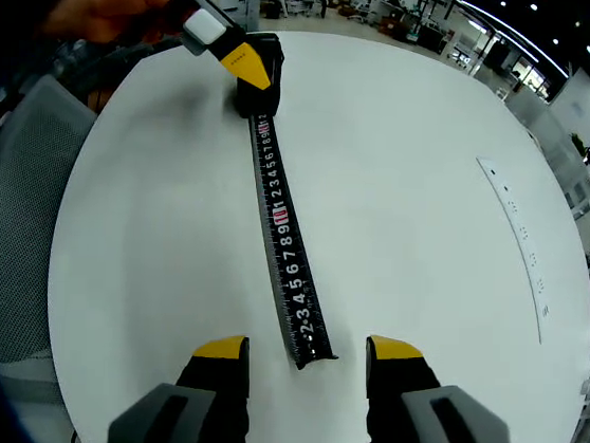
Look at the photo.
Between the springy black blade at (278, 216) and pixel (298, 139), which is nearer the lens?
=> the springy black blade at (278, 216)
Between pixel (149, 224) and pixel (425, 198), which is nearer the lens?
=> pixel (149, 224)
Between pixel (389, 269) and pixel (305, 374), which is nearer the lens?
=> pixel (305, 374)
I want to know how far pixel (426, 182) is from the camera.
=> 20.7 centimeters
